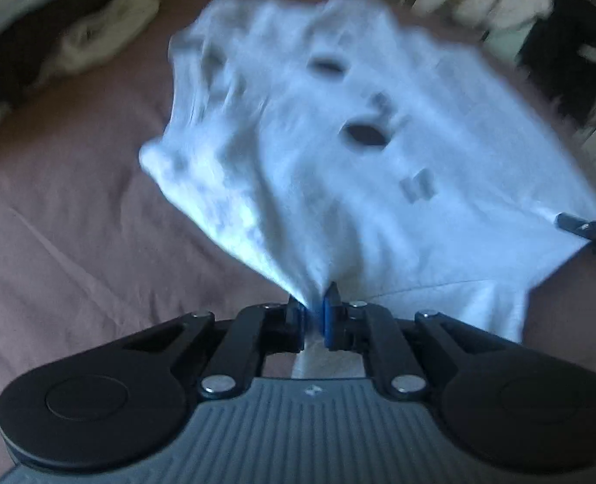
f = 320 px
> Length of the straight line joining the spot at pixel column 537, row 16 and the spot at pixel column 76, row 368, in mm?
1564 mm
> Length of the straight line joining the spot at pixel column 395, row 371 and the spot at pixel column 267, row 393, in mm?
28 mm
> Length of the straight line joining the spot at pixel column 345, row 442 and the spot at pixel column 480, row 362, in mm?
36 mm
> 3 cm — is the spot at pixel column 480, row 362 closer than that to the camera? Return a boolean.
False
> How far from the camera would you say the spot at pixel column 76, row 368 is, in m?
0.060 m
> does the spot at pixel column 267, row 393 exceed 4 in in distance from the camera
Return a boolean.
False
